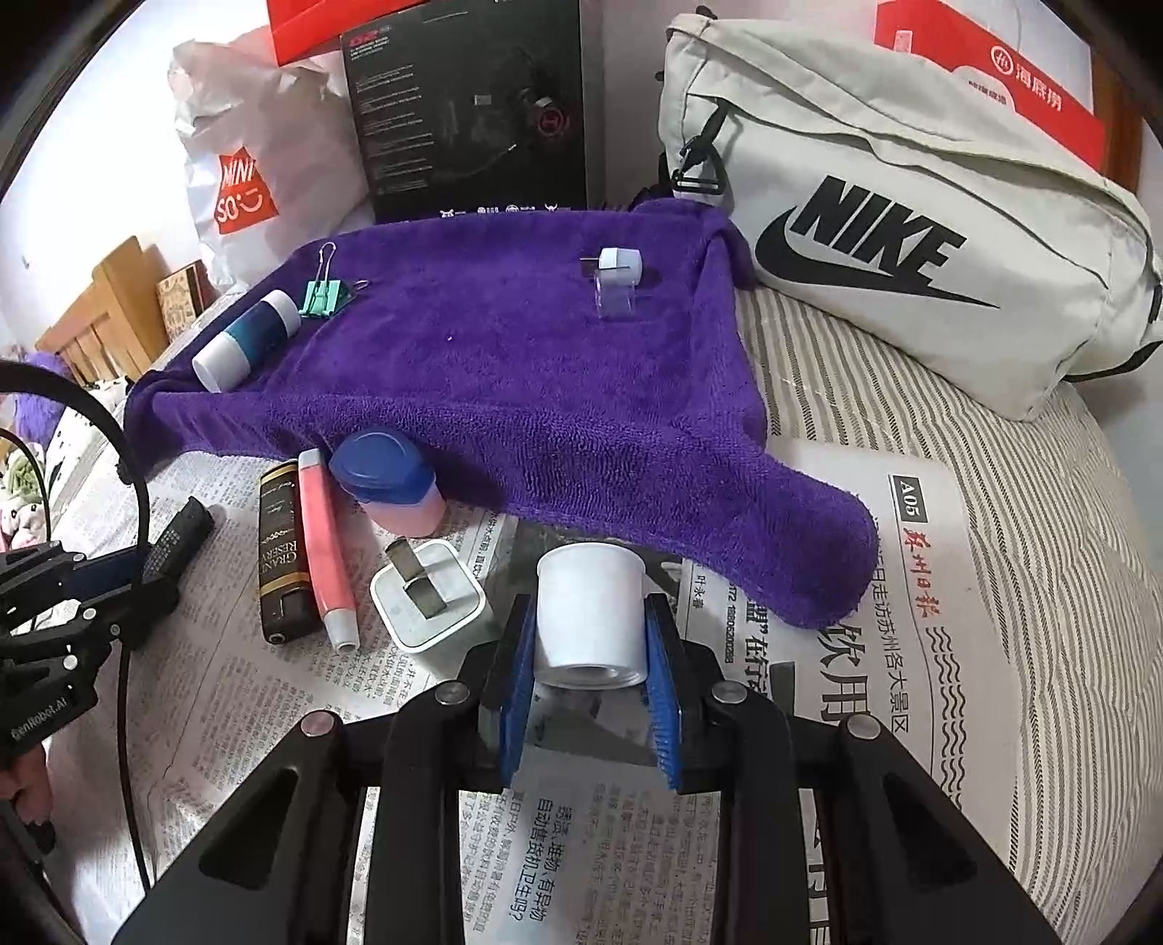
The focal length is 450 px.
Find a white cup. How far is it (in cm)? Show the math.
Location: (590, 617)
Edge pixels: (536, 616), (644, 616)
Size in the image = 644 - 536 = 108 px
True size ~ 2.6 cm
Distance from the camera = focal length * true size / size in the image = 450 * 2.6 / 108 = 10.8 cm
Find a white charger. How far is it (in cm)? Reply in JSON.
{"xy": [429, 600], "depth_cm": 10.1}
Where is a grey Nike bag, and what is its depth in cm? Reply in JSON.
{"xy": [908, 211], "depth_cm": 14.7}
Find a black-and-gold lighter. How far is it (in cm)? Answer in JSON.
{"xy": [283, 560], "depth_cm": 12.9}
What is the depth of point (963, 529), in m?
0.127
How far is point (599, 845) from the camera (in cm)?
8.5
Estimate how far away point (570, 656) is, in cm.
9.7
